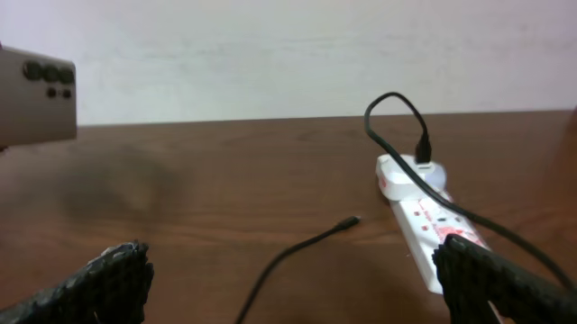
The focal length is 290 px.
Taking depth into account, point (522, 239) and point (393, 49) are 386 millimeters apart.
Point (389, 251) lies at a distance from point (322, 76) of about 381 millimeters.
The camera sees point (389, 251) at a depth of 303 millimeters.
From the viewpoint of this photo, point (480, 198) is 373 millimeters away.
